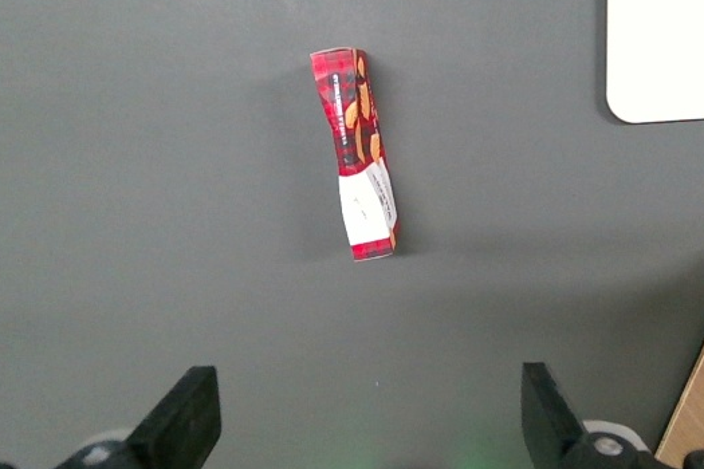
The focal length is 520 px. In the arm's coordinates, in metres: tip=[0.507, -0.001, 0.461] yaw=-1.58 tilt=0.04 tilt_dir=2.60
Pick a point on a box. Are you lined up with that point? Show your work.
Box: at (358, 154)
Spot straight below the gripper: (399, 169)
Error right in the picture ≈ -0.038 m
Error up in the picture ≈ 0.028 m
Picture right, in the arm's axes = (cos(yaw), sin(yaw)) = (cos(-1.58), sin(-1.58)) = (-0.009, -1.000)
Picture up, in the arm's axes = (-sin(yaw), cos(yaw)) = (1.000, -0.009)
Move = error right · picture right + error up · picture up = -0.038 · (-0.009, -1.000) + 0.028 · (1.000, -0.009) = (0.028, 0.038) m
New position = tip + move = (0.507, -0.001) + (0.028, 0.038) = (0.535, 0.037) m
Distance to move = √(0.028² + 0.038²) = 0.047 m
Lined up (within 0.02 m)? 0.047 ≥ 0.02, so no
